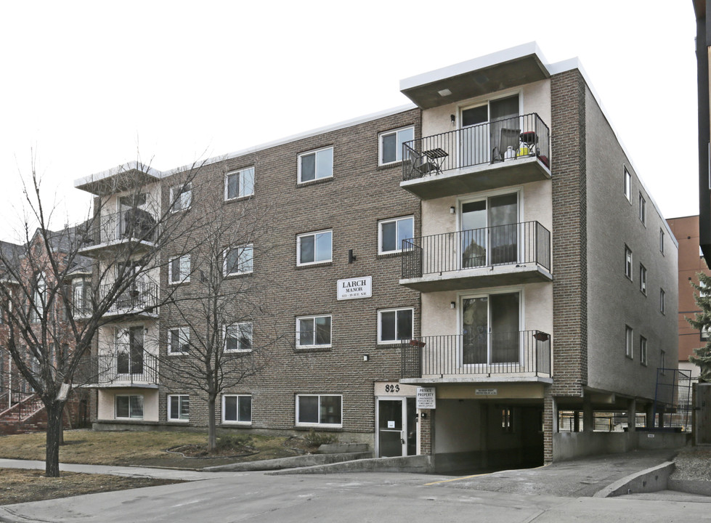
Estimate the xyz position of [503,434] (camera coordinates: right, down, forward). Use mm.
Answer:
(5128, 5970, 25422)

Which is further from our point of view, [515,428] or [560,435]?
[515,428]

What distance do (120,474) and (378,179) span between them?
11.3 metres

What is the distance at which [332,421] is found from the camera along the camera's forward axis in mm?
22500

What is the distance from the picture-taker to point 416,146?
21438 mm

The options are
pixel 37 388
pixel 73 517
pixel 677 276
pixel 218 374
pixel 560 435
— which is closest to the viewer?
pixel 73 517

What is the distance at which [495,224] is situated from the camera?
19.8 m

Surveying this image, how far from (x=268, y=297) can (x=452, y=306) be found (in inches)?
271

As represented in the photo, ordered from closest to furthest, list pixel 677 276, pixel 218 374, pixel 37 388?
1. pixel 37 388
2. pixel 218 374
3. pixel 677 276

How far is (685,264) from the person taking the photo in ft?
155

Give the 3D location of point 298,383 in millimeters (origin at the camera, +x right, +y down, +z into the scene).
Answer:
(-1821, 3861, 23312)

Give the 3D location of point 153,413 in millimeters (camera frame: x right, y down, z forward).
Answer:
(-7529, 5674, 27391)

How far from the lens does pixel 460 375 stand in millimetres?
19188

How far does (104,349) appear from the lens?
29.1 m

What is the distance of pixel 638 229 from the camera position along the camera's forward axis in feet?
85.4

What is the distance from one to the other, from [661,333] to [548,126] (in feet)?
47.7

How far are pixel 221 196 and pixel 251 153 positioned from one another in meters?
1.97

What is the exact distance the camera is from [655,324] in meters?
28.6

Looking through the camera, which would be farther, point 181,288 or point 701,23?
point 181,288

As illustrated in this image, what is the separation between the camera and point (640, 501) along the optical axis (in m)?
11.3

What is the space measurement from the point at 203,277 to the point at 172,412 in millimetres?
8646

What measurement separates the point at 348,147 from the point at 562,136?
7088 mm
